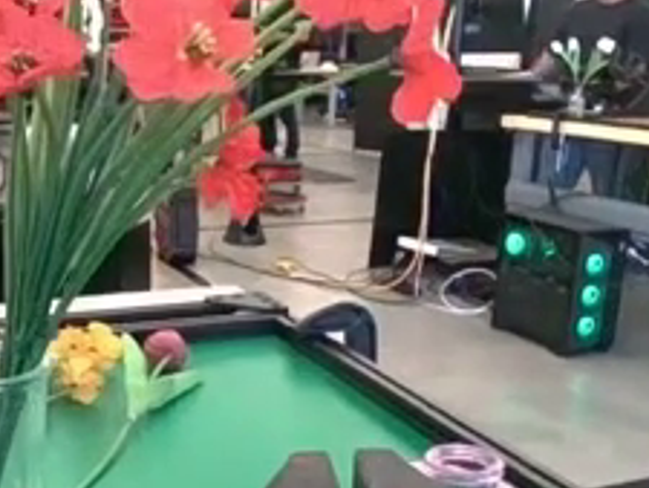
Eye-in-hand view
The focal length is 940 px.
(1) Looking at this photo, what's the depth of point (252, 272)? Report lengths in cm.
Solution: 452.0
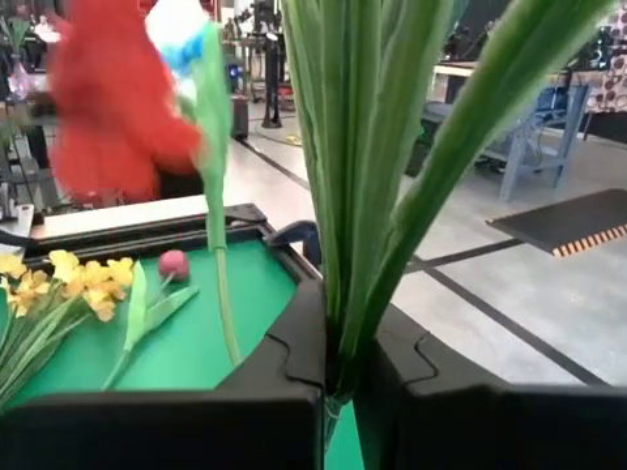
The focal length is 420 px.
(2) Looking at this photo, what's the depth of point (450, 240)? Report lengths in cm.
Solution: 242.3
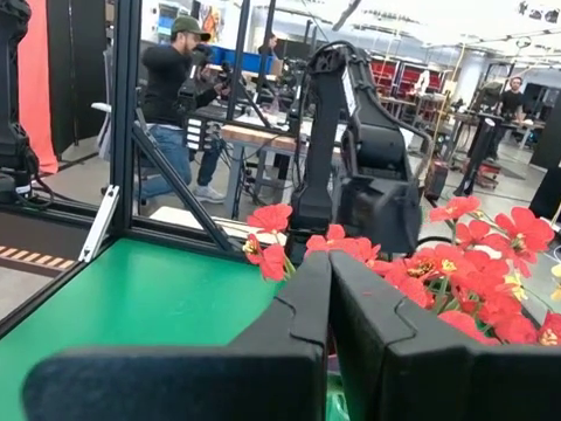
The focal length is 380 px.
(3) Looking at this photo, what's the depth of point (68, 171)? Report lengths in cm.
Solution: 319.9
